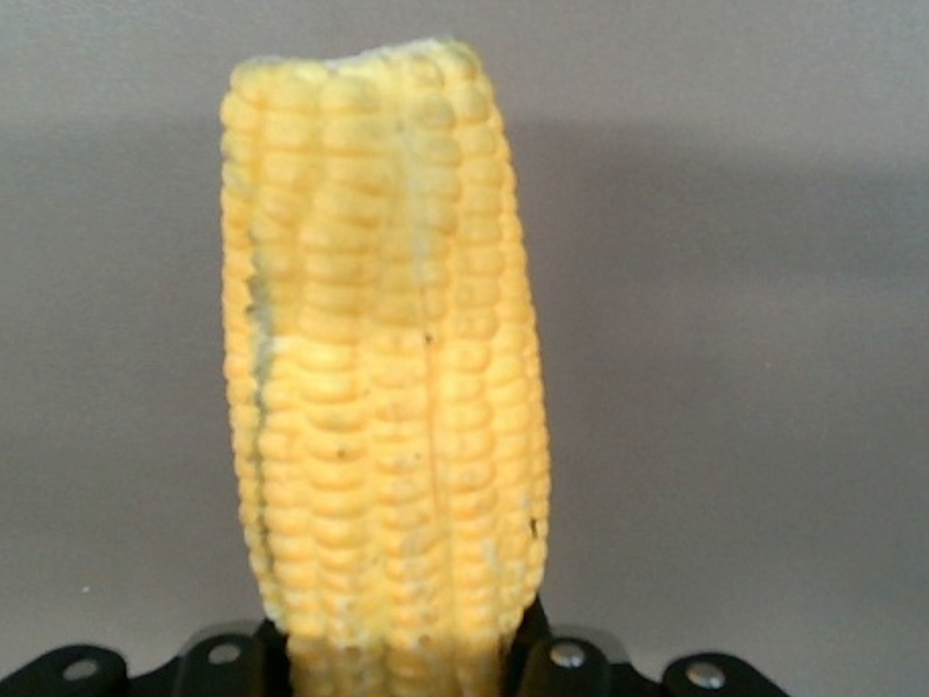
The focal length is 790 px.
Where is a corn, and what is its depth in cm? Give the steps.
Position in the image: (377, 308)
Opposite edges: (232, 436), (542, 408)
Span in the image = √((542 - 232)² + (436 - 408)²) = 311 px
Actual span ≈ 4.5 cm
Distance = focal length × actual span / span in the image = 790 × 4.5 / 311 = 11.4 cm
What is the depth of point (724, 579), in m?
0.239
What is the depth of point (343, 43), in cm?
19.7
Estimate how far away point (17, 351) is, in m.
0.219
